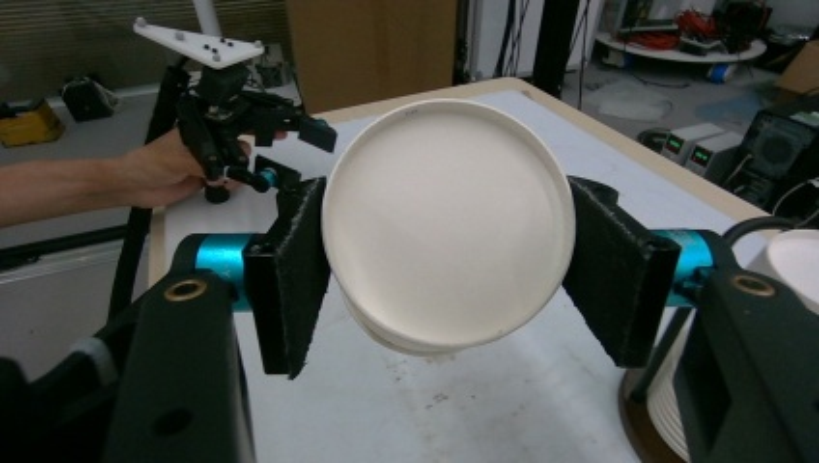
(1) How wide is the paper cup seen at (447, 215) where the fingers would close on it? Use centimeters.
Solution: 5.7
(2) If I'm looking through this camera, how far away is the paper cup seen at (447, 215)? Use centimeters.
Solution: 9.9
